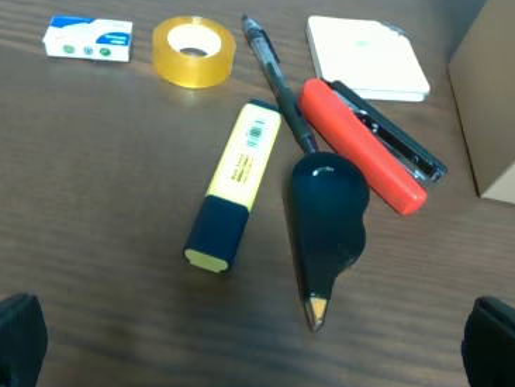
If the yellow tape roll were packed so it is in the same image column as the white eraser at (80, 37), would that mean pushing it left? yes
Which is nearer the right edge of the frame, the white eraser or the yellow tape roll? the yellow tape roll
